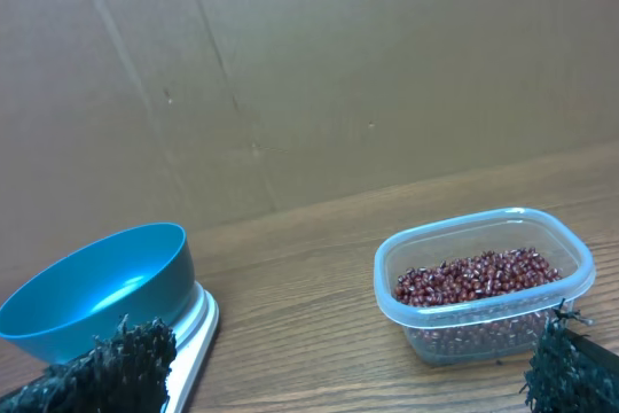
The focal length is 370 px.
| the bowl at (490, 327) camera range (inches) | 10 |
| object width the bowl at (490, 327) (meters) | 0.15 |
